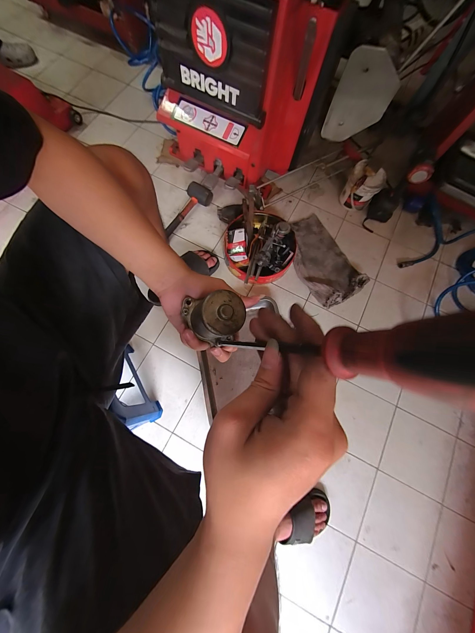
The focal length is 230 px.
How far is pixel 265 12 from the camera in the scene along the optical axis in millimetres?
486

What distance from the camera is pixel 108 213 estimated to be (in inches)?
11.05

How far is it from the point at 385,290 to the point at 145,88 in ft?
4.46

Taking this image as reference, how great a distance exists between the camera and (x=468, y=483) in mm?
714

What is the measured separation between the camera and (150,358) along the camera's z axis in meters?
0.75

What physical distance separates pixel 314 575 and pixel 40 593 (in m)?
0.73

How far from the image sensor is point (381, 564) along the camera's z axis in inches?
25.75

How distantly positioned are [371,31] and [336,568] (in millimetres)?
1572

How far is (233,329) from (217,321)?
1.8cm

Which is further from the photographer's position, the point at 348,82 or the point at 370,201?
the point at 370,201

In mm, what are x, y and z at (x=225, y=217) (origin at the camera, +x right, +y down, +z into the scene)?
(-52, -385, 892)

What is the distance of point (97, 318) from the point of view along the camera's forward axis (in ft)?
1.28

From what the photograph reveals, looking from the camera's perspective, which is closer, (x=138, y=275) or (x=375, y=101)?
(x=138, y=275)

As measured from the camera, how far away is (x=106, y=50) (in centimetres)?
111.1

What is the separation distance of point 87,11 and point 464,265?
6.600 feet

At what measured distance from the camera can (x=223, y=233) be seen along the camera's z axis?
2.921ft

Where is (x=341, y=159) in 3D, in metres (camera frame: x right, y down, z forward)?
(0.406, -0.616, 0.918)

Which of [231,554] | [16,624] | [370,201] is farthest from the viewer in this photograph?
[370,201]

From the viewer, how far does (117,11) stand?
0.97 m

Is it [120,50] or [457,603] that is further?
[120,50]

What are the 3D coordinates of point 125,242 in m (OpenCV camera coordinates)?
(-0.145, -0.095, 0.291)

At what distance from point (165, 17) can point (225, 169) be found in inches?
15.68

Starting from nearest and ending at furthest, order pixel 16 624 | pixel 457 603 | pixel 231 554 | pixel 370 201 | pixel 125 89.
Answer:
pixel 231 554
pixel 16 624
pixel 457 603
pixel 370 201
pixel 125 89
